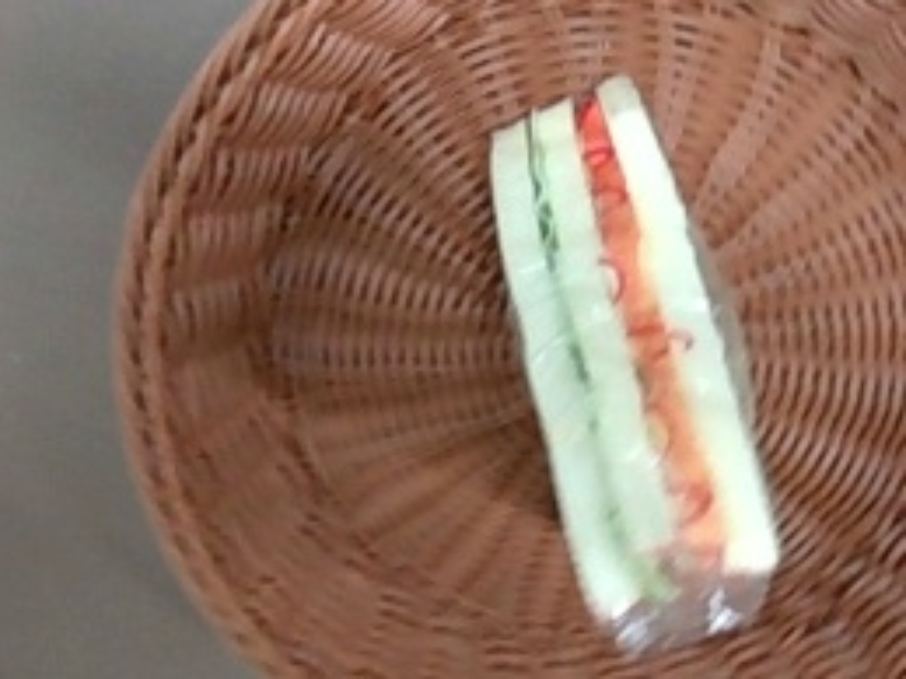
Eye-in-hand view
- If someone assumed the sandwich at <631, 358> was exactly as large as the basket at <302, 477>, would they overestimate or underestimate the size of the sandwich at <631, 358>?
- overestimate
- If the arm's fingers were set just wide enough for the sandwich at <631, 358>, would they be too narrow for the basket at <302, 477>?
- yes
